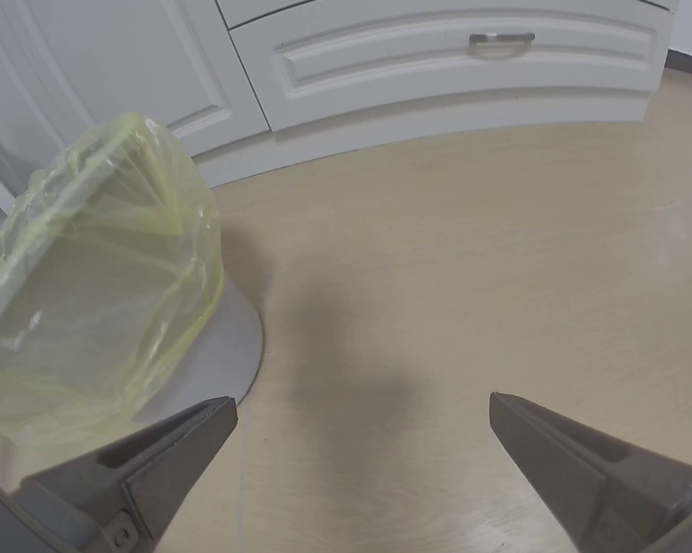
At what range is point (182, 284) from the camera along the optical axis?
16.5cm

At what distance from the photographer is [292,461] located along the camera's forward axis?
0.736 ft

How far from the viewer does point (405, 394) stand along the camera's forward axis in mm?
235

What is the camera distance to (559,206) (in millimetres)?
303

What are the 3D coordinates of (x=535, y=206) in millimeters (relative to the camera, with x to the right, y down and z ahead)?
(251, -91, 313)

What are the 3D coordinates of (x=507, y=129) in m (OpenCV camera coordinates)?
(0.298, -0.271, 0.422)

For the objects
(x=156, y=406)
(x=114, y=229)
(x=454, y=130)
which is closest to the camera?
(x=114, y=229)

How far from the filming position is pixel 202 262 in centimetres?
18.3

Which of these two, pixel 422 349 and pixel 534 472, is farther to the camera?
pixel 422 349

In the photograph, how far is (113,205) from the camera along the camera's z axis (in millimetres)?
114

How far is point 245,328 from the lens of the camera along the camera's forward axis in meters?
0.268

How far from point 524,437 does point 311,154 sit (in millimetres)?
523

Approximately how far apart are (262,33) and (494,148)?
0.407m

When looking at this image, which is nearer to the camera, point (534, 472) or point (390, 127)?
point (534, 472)

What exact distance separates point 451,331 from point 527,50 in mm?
447

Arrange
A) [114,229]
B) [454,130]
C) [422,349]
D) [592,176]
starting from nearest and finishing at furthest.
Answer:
1. [114,229]
2. [422,349]
3. [592,176]
4. [454,130]

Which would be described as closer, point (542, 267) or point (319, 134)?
point (542, 267)

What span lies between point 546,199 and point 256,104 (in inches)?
18.48

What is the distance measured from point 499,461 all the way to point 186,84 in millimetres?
629

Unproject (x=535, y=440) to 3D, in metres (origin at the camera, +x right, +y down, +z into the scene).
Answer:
(0.053, 0.047, 0.061)

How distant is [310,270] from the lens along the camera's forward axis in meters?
0.348

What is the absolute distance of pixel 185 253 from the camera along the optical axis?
16.6 cm
